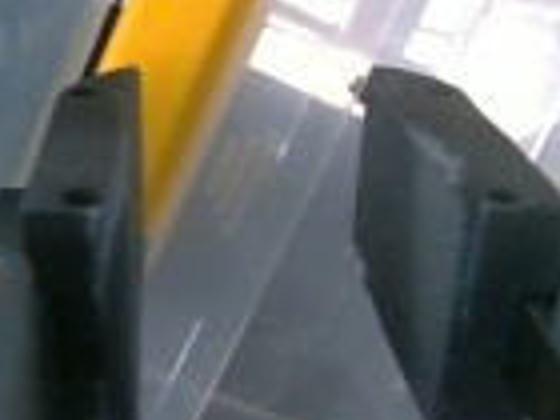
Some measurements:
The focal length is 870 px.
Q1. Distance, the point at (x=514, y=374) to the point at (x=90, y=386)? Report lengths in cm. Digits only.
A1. 4.1

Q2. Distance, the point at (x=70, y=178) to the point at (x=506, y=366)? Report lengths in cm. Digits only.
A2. 4.6

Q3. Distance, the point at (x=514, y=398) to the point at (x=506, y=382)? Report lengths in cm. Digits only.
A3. 0.2

